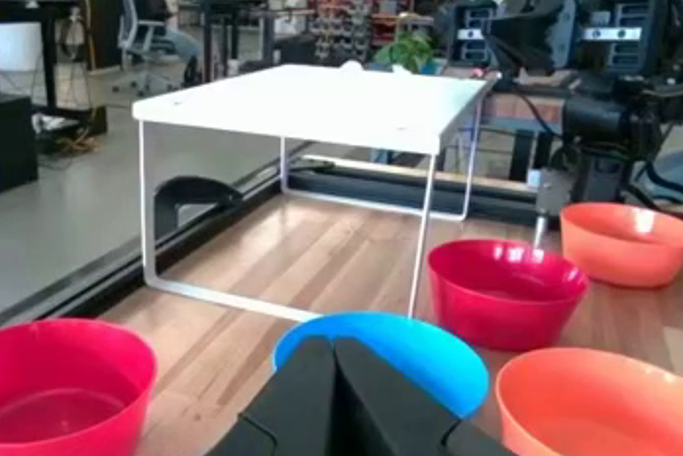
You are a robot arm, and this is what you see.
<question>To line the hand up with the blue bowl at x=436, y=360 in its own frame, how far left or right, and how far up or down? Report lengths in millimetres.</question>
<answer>right 82 mm, down 129 mm</answer>
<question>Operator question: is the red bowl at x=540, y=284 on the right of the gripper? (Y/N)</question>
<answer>Y</answer>
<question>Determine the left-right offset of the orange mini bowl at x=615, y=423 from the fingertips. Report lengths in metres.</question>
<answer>right 0.181 m</answer>
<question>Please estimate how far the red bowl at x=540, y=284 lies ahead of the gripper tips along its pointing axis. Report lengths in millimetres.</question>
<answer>379 mm</answer>
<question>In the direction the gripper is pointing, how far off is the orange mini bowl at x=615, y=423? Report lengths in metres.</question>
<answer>0.215 m</answer>
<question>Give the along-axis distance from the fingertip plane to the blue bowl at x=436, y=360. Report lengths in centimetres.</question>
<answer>24.4 cm</answer>
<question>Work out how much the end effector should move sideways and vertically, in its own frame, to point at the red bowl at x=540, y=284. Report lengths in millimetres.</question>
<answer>right 197 mm, down 133 mm</answer>
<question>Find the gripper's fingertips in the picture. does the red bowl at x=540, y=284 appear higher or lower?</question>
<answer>higher</answer>
